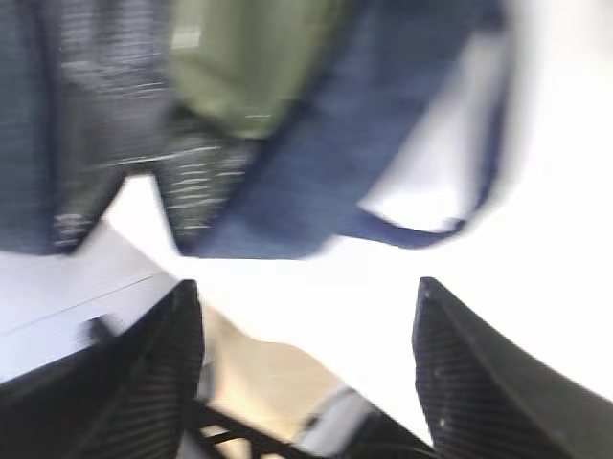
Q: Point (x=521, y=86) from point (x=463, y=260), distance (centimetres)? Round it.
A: Straight line: 10 cm.
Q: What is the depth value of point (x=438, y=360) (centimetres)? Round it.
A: Point (x=438, y=360) sits about 10 cm away.
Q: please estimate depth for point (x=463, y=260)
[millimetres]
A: 264 mm or so.
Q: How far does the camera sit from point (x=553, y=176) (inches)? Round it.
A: That's 8 in.
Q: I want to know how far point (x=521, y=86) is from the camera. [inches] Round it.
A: It's 8 in away.
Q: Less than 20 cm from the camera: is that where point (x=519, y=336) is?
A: No.
